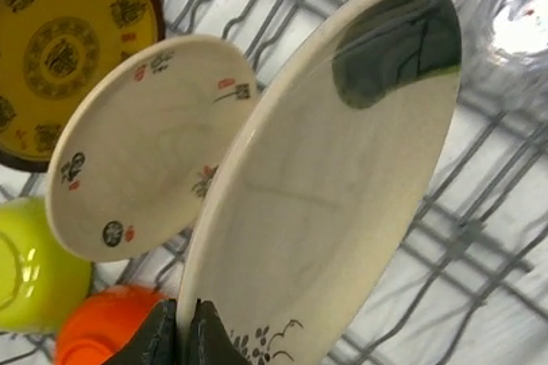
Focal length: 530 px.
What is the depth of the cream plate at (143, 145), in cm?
30.3
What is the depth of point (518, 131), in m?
0.298
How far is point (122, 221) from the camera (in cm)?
33.9
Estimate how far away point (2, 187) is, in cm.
44.6
